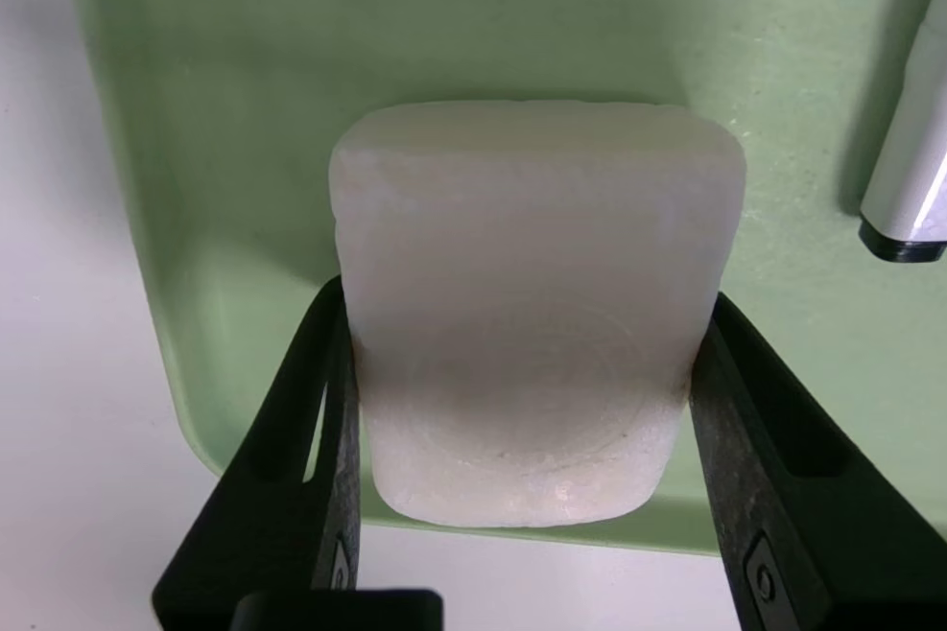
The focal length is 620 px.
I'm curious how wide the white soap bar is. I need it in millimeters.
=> 62 mm.
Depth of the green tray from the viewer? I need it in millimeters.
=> 100 mm.
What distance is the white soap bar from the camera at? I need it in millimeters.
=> 95 mm.
